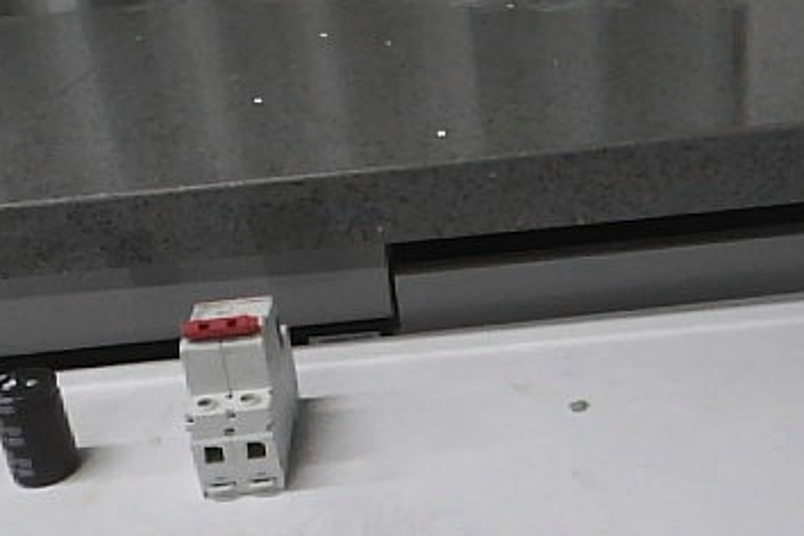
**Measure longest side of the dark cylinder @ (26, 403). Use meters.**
0.052 m.

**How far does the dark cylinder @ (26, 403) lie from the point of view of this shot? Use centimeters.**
47.8 cm.

